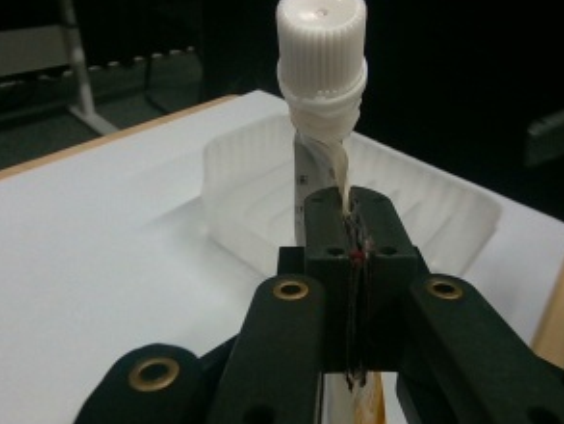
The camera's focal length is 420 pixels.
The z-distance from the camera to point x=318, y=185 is 104 millimetres.
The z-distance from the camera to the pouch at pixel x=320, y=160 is 100 millimetres.
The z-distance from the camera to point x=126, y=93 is 2120 millimetres.
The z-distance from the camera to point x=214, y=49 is 1583 millimetres.
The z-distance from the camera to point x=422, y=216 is 378 millimetres.
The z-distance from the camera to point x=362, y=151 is 408 millimetres.
